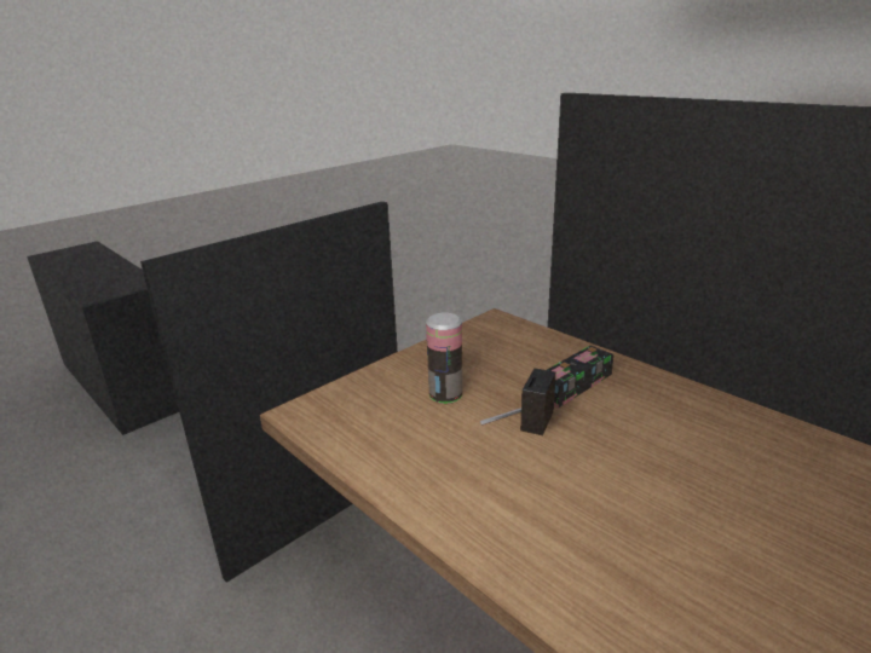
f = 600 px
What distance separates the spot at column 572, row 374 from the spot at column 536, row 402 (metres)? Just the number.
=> 0.119
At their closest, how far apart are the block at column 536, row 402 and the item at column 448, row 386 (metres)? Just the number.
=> 0.107
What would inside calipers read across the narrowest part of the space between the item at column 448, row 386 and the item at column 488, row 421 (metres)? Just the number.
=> 0.063
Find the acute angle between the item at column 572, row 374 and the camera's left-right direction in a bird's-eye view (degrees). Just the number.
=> 42
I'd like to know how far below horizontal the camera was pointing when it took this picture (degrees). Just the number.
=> 26
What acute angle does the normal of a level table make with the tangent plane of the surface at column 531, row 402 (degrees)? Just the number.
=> 0
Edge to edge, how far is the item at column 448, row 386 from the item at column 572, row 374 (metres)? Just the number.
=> 0.111
